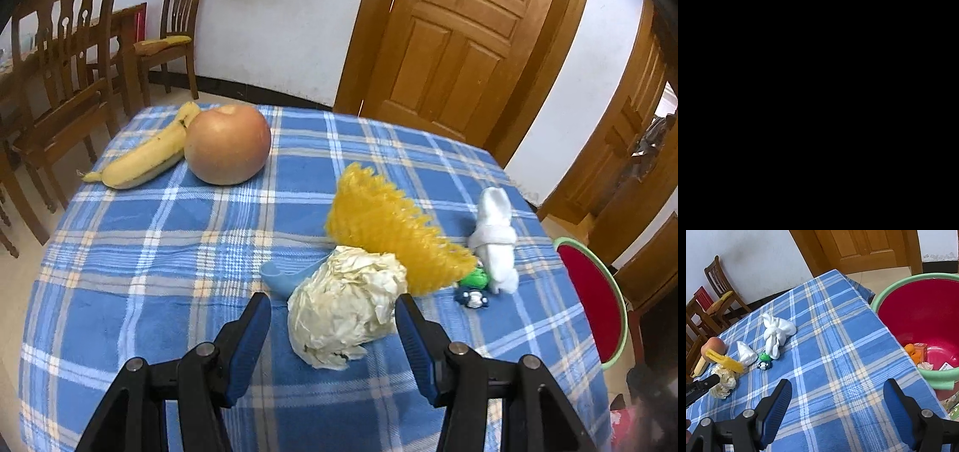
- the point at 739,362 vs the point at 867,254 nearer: the point at 739,362
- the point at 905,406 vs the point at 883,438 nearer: the point at 905,406
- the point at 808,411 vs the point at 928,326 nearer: the point at 808,411
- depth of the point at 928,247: 90.7 cm
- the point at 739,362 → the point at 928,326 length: 46.4 cm
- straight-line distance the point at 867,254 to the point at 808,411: 153.7 cm
